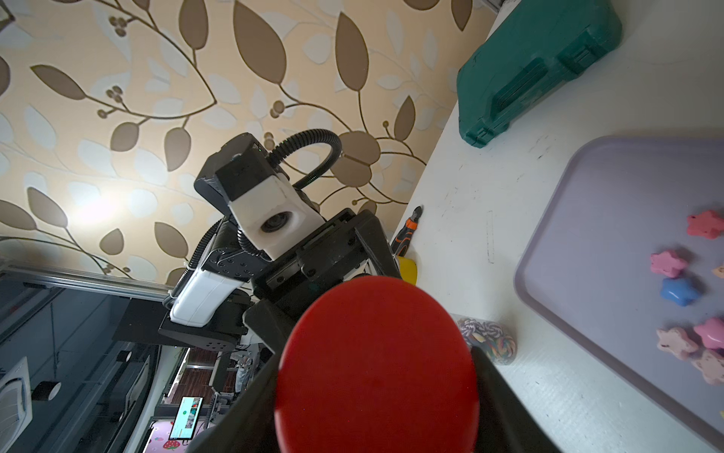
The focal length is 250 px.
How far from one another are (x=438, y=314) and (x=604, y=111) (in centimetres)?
39.7

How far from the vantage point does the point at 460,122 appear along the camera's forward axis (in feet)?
1.67

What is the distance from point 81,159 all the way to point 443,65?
36.54 inches

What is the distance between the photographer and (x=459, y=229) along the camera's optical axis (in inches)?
20.23

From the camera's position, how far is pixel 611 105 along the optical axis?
1.045 feet

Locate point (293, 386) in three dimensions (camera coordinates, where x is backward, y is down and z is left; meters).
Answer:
(-0.083, 0.051, 0.025)

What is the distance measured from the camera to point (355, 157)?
0.72 m

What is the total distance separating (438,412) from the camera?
79 millimetres

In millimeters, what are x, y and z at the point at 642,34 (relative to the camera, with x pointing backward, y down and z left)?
(-307, -213, -334)

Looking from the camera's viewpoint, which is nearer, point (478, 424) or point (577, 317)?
point (478, 424)

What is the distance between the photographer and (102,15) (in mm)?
519

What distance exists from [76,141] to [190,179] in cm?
24.2

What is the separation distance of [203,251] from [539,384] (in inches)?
18.04

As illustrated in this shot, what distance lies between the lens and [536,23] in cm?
39.2

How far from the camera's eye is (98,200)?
0.66m

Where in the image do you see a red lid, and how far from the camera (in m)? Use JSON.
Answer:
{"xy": [376, 364], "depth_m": 0.086}

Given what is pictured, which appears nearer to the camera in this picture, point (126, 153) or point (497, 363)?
point (497, 363)

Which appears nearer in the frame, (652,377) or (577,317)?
(652,377)
